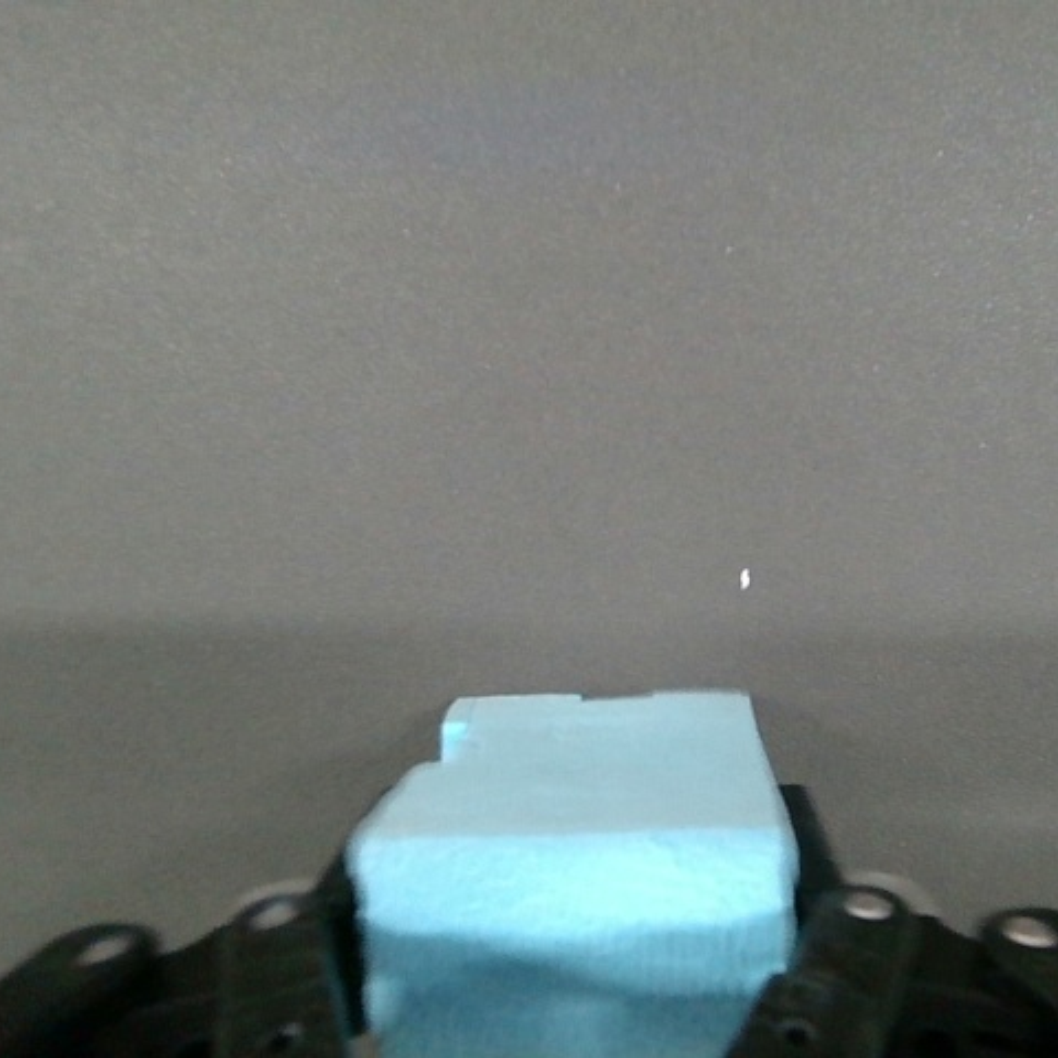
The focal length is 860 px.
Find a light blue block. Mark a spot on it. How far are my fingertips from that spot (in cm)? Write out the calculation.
Where the fingertips would meet: pixel (596, 861), depth: about 16.4 cm
Light blue block: pixel (578, 882), depth: about 11.5 cm
Ahead = object depth - fingertip depth = 11.5 - 16.4 = -4.9 cm
Right of the fingertips: about 0.1 cm
Down from the fingertips: about -1.6 cm
Straight-line distance = sqrt(ahead^2 + right^2 + down^2) = sqrt((-4.9)^2 + 0.1^2 + (-1.6)^2) = 5.2 cm
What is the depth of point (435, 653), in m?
0.17
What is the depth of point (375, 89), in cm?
15.7
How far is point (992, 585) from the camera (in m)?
0.17
